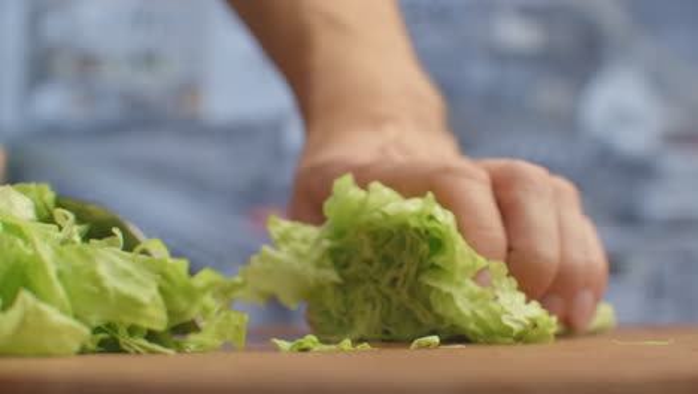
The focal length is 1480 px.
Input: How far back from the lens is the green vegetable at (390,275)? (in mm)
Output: I'd say 648 millimetres.
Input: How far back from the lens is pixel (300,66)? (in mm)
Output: I'd say 909 millimetres.
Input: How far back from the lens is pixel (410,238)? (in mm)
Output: I'd say 640 millimetres.
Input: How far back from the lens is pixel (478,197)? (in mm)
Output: I'd say 669 millimetres.
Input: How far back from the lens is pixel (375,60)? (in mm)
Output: I'd say 882 millimetres.
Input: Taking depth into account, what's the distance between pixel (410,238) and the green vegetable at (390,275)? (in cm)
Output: The distance is about 2.0 centimetres.
